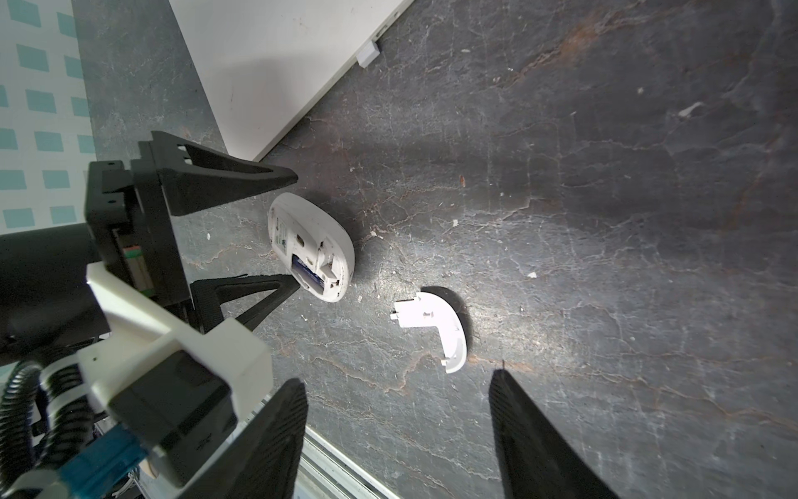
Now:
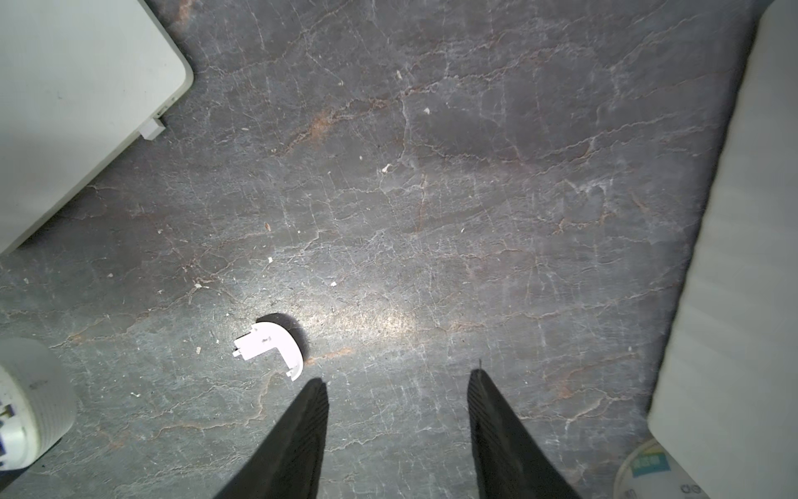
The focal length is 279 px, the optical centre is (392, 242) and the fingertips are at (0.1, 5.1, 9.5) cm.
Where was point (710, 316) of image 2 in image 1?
out of view
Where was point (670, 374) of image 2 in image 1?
out of view
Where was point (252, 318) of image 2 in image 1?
[419, 285]
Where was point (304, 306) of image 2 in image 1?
[483, 292]
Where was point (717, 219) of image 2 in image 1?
out of view
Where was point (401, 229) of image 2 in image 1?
[686, 220]
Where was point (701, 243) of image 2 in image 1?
out of view
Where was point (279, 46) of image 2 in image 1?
out of view
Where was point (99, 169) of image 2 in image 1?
[316, 99]
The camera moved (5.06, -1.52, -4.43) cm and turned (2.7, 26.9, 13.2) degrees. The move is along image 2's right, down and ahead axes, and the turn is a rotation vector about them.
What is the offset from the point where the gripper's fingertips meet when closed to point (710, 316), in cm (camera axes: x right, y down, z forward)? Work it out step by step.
In image 1: out of view, so can't triangulate
Depth by eye ≈ 19.7 cm
Right of the camera ≈ 22.5 cm
Down from the camera ≈ 5.0 cm
Offset = (right, down, depth) - fingertips = (22.5, 5.0, 19.7) - (0.1, 5.1, 9.5) = (22.4, -0.1, 10.2) cm
Would closing now pinch that exact spot? no
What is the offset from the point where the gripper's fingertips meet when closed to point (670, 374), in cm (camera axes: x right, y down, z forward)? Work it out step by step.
In image 1: out of view, so can't triangulate
Depth by eye ≈ 22.4 cm
Right of the camera ≈ 22.4 cm
Down from the camera ≈ 9.9 cm
Offset = (right, down, depth) - fingertips = (22.4, 9.9, 22.4) - (0.1, 5.1, 9.5) = (22.3, 4.8, 12.9) cm
Would closing now pinch that exact spot? no
